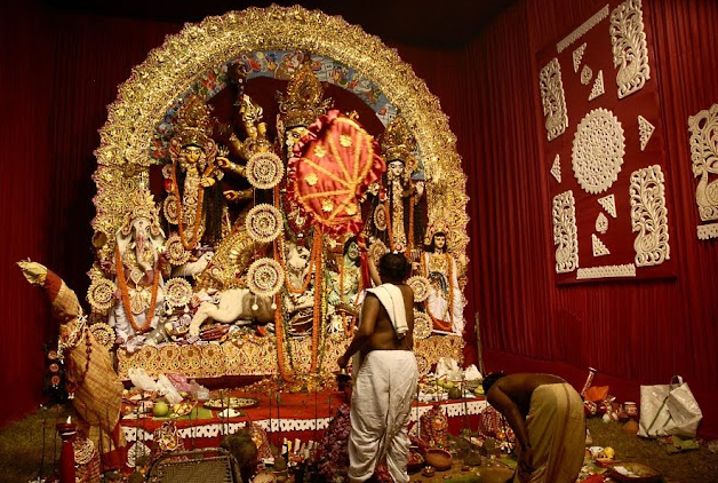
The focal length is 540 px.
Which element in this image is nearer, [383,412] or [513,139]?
[383,412]

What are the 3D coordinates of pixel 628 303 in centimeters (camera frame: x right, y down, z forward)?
(236, 55, 474)

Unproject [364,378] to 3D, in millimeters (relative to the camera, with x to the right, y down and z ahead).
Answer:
(29, 786, 3112)

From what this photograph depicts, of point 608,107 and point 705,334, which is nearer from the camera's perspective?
point 705,334

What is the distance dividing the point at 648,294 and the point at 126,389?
15.3ft

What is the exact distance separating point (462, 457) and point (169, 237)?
3576mm

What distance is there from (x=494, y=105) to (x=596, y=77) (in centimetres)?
189

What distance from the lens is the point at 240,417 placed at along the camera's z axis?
161 inches

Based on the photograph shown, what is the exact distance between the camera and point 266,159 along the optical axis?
5252mm

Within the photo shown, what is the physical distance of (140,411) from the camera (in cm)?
429

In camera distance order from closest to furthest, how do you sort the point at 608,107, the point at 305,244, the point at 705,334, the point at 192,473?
the point at 192,473 → the point at 705,334 → the point at 608,107 → the point at 305,244

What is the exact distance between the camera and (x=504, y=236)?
6704 millimetres

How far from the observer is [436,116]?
20.7ft

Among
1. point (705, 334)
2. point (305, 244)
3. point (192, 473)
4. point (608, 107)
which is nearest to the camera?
point (192, 473)

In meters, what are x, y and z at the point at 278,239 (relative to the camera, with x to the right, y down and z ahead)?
(-0.81, -0.02, 5.45)

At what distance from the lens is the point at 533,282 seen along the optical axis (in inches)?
242

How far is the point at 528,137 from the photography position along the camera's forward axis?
6.23m

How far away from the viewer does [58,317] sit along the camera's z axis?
3353 millimetres

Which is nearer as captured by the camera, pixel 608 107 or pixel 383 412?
pixel 383 412

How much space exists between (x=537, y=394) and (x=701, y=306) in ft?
7.27

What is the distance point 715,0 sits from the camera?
4.05 metres

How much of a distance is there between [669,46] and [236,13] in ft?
13.7

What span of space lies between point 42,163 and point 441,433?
16.0 ft
